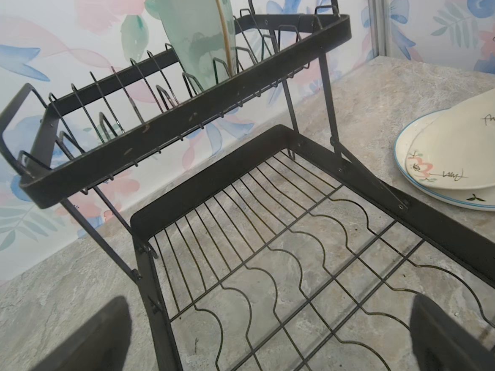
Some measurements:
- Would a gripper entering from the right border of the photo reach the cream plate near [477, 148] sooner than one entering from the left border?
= yes
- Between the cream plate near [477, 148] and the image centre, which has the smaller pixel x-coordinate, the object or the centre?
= the centre
